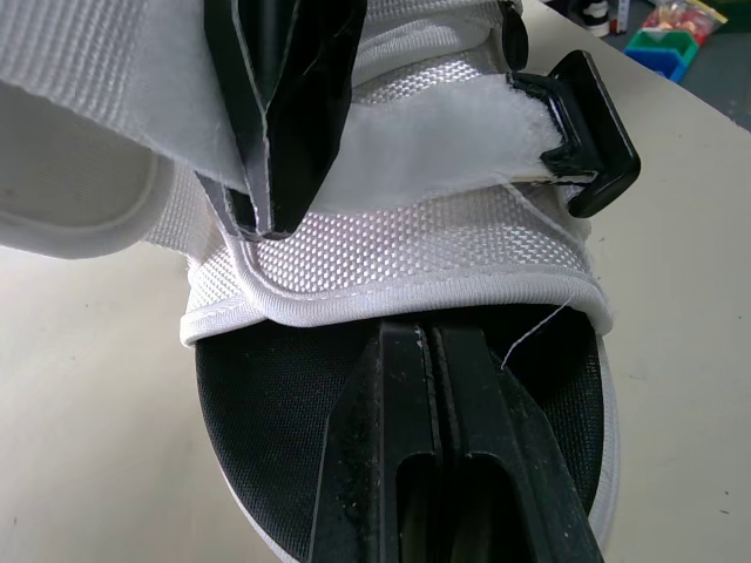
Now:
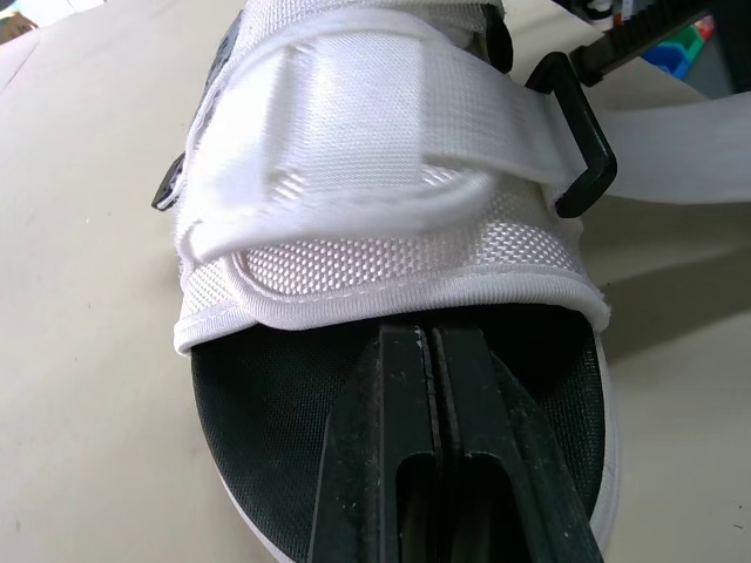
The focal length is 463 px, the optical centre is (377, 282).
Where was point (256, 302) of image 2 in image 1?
[266, 298]
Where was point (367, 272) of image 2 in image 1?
[375, 272]
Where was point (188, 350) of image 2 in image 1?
[194, 343]
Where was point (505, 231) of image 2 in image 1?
[514, 230]
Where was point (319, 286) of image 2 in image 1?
[328, 285]
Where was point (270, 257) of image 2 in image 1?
[280, 254]
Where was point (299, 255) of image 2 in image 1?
[309, 253]
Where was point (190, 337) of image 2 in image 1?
[198, 330]
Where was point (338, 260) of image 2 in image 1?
[347, 260]
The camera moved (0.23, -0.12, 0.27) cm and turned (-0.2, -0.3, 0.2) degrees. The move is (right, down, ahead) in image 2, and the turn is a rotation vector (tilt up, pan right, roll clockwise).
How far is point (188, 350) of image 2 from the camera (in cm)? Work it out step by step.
Match in image 1: (194, 343)
Lens distortion: small
With the camera's turn undone = (194, 343) rotated by (0.2, 0.3, -0.2) degrees = (197, 342)
Parallax in x = 197 − 188 = 9 px, too small to triangulate
Estimated depth ≈ 11.3 cm
